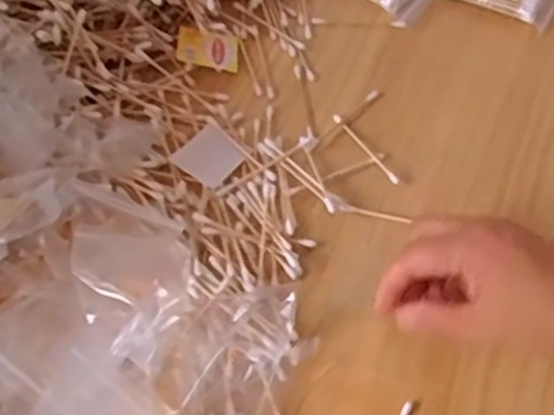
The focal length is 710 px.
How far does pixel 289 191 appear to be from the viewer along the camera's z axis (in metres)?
0.468

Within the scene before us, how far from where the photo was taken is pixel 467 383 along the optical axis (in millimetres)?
401

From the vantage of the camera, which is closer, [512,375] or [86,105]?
[512,375]

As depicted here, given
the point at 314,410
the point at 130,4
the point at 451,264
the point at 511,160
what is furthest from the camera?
the point at 130,4

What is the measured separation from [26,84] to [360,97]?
0.226m

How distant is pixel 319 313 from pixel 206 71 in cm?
20.2

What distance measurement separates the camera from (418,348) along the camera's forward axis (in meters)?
0.412

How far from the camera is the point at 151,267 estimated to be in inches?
17.55

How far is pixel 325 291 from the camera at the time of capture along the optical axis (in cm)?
43.9

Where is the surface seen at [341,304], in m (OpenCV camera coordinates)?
(0.039, 0.058, 0.434)

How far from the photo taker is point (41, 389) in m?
0.401

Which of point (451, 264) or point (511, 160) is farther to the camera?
point (511, 160)

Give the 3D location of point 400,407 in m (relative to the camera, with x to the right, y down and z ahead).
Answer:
(0.069, 0.111, 0.402)

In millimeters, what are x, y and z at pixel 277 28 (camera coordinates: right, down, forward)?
(0, -137, 542)

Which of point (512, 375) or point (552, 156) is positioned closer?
point (512, 375)

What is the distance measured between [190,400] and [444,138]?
0.231 m

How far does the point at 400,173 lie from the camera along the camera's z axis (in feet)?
1.540

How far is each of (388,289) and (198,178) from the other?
0.161 m

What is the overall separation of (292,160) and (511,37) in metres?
0.193

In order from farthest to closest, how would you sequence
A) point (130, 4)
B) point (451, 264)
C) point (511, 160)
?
point (130, 4) → point (511, 160) → point (451, 264)

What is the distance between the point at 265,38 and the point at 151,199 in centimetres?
15.7

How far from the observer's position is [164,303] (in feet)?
1.354

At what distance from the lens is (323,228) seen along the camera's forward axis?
45.7 cm
